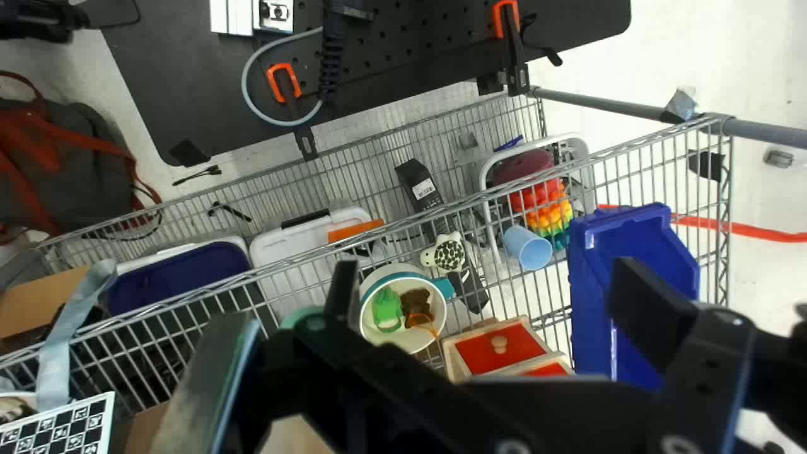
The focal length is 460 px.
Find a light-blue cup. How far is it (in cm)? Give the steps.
Pixel: (528, 246)
Edge pixels: (503, 236), (548, 261)
Apparent span = sqrt((548 - 503)**2 + (261 - 236)**2) = 51 px
Physical span ~ 7.8 cm
Distance from the camera = focal length * physical span / apparent span = 460 * 7.8 / 51 = 70.4 cm
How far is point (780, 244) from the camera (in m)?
2.060
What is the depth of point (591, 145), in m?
1.541
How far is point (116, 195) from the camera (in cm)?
117.4
